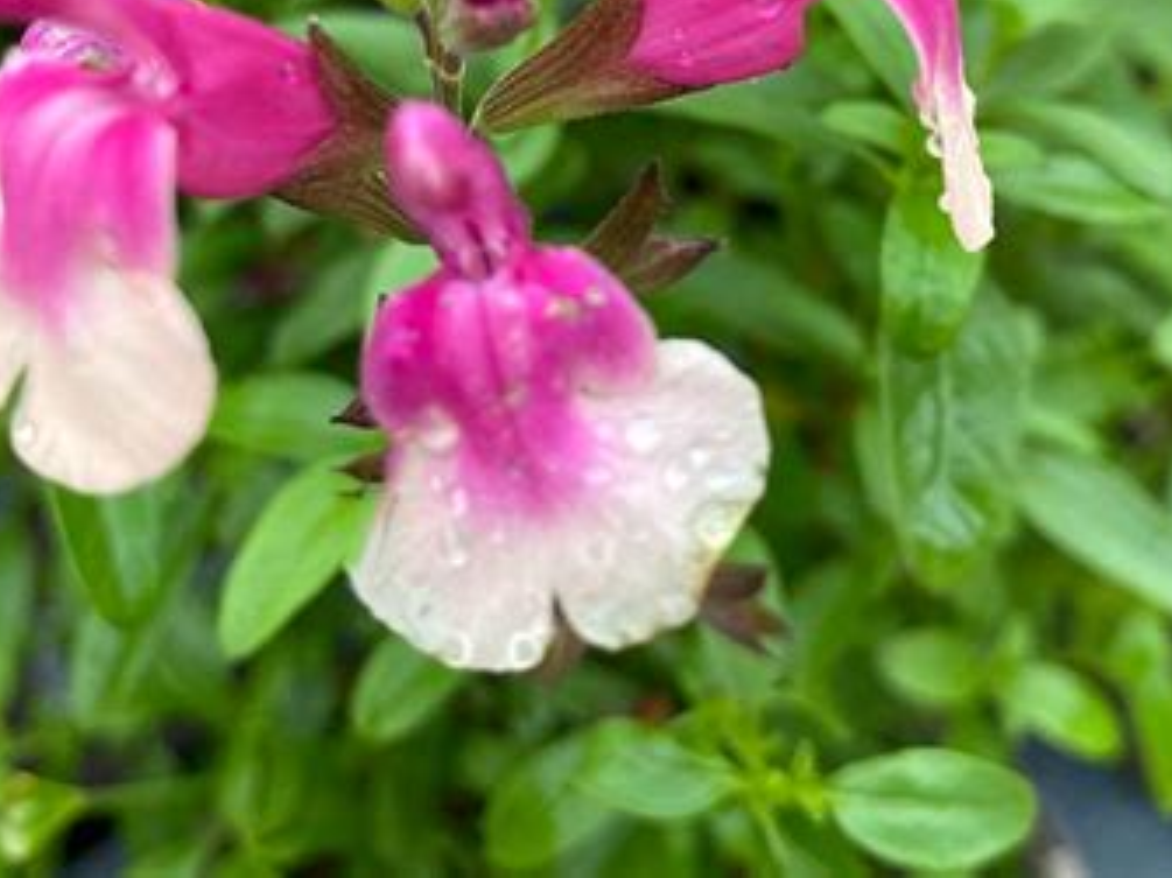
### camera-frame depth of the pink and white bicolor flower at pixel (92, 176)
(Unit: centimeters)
~16.0 cm.

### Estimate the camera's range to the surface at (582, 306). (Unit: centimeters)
~16.1 cm.

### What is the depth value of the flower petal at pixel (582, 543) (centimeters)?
~16.1 cm.

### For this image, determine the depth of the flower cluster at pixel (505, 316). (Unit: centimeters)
~16.1 cm.

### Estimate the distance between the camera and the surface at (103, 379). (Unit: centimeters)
~15.7 cm.

